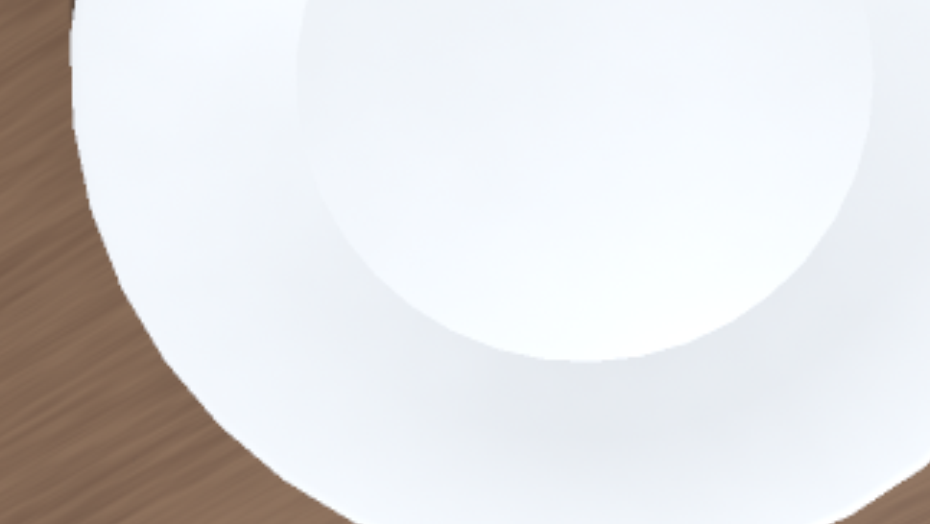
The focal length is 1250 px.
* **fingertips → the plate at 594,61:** 8.8 in
